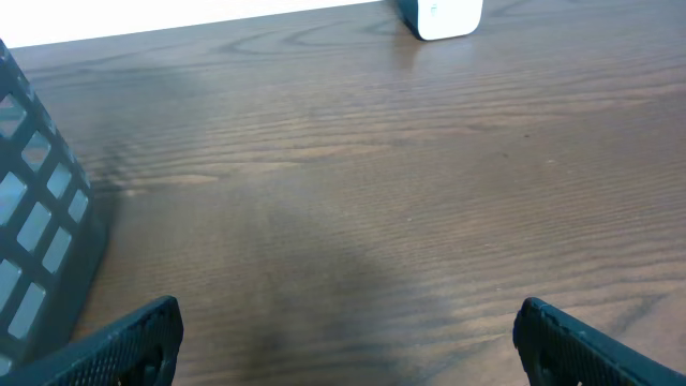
1. Check the photo: how much farther is the spot at (31, 75) than the spot at (41, 271)?
9.5 in
2. Check the photo: how much farther is the spot at (570, 113) than the spot at (482, 235)?
3.9 in
3. Check the photo: how much farther is the spot at (203, 76) than the spot at (207, 162)?
3.9 in
4. Compute the depth of the spot at (468, 137) in camera coordinates.
13.1 in
5. The spot at (468, 137) is how far from the spot at (31, 75)?
20.4 in
6. Estimate the true distance between the spot at (570, 113) and the spot at (482, 235).
7.8 in
7. Quick check: how far is the spot at (207, 162) from the spot at (41, 271)?
6.0 in
